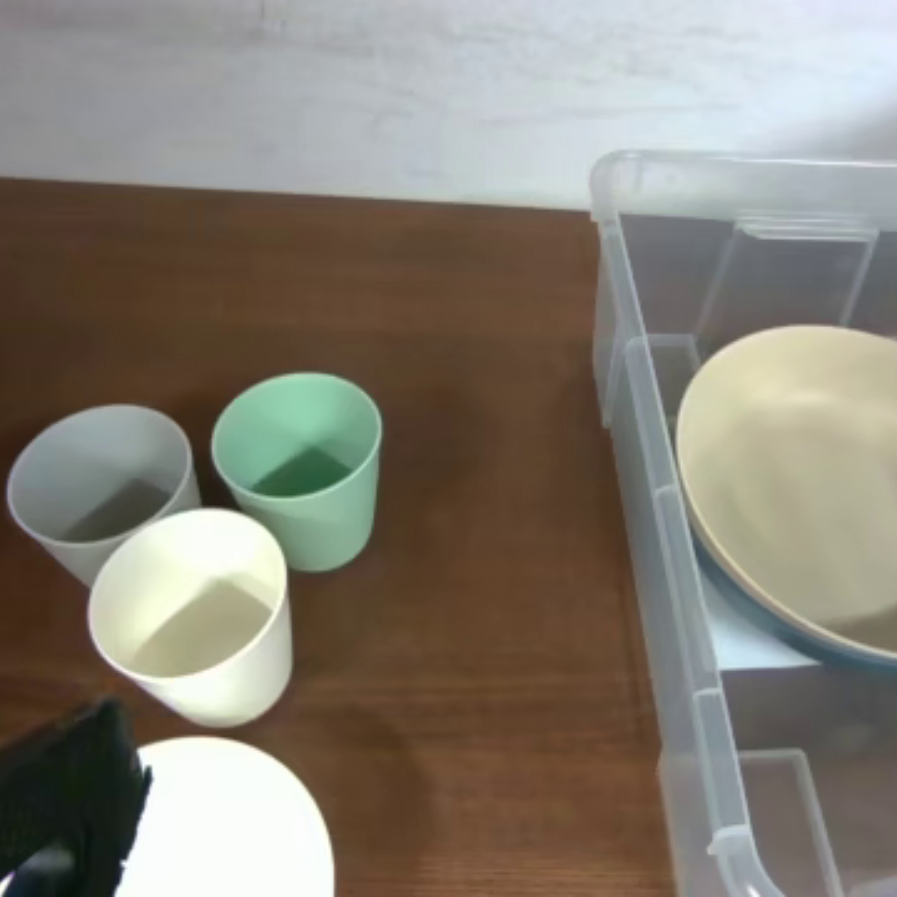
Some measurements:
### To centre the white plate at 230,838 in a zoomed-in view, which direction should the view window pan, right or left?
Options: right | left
left

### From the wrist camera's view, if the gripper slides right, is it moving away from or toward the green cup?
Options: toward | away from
away from

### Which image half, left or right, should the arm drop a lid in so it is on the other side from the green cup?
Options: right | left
right

